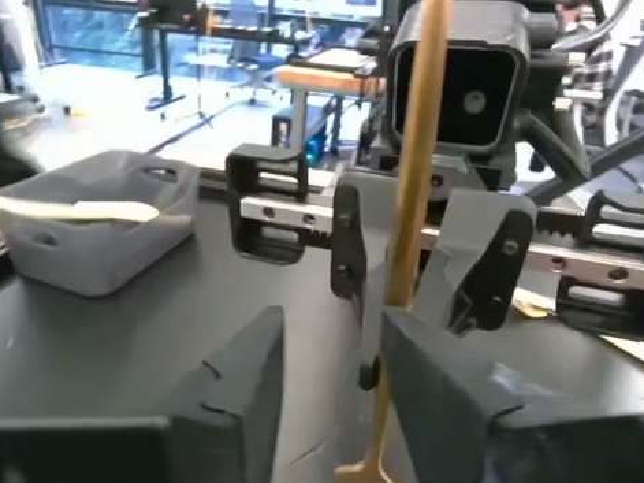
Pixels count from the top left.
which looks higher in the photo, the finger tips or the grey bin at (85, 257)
the grey bin at (85, 257)
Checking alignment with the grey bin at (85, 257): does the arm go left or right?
left
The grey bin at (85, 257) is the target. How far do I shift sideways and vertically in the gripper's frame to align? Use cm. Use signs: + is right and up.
-20.7, -9.3
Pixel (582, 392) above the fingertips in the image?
no
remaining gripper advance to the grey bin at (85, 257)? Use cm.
28.8
